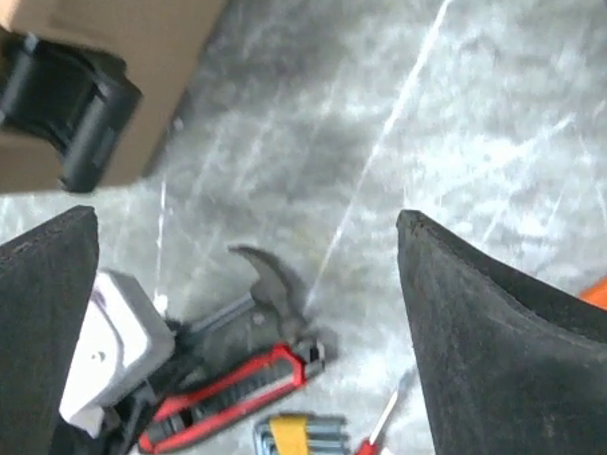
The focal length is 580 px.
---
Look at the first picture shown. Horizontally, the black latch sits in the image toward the left.
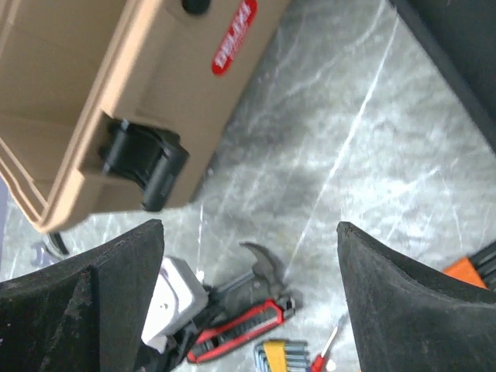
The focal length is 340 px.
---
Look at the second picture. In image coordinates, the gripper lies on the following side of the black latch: right.
